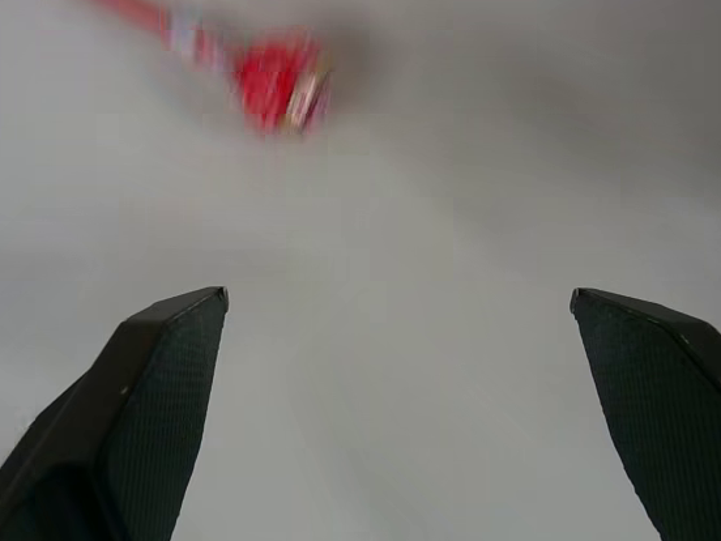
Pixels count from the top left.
Q: What's the camera depth reading for pixel (639, 312)?
A: 8.1 cm
Q: Next, the distance between pixel (639, 441) and the spot at (277, 85).
A: 13.2 cm
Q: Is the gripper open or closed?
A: It is open.
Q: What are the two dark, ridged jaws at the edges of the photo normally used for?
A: They are used for gripping and holding objects.
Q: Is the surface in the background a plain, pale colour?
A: Yes, pale grey.
Q: Pixel (639, 441): less than 5.5 cm from camera? (Y/N)
A: N
